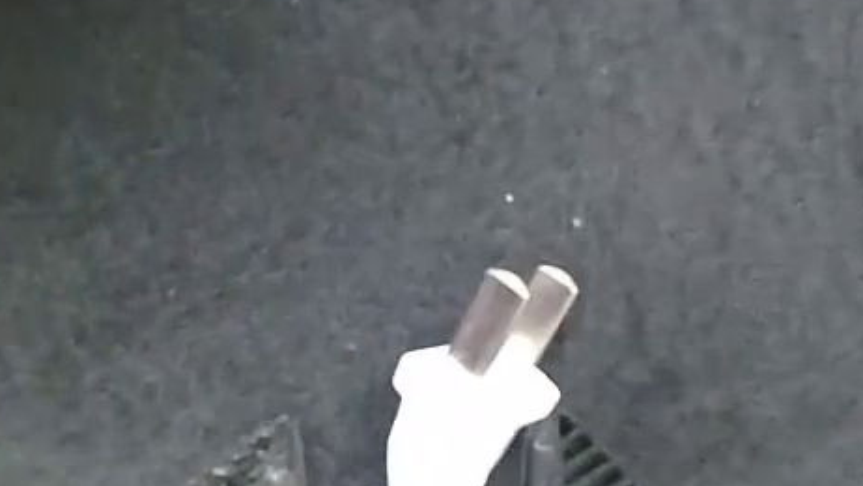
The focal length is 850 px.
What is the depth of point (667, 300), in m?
0.12
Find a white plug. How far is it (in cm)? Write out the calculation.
Pixel: (475, 391)
Endpoints: (393, 379), (498, 461)
Apparent span = sqrt((498 - 393)**2 + (461 - 379)**2) = 133 px
Physical span ~ 1.8 cm
Depth = focal length * physical span / apparent span = 850 * 1.8 / 133 = 11.5 cm
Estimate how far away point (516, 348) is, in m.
0.12
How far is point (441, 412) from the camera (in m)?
0.11
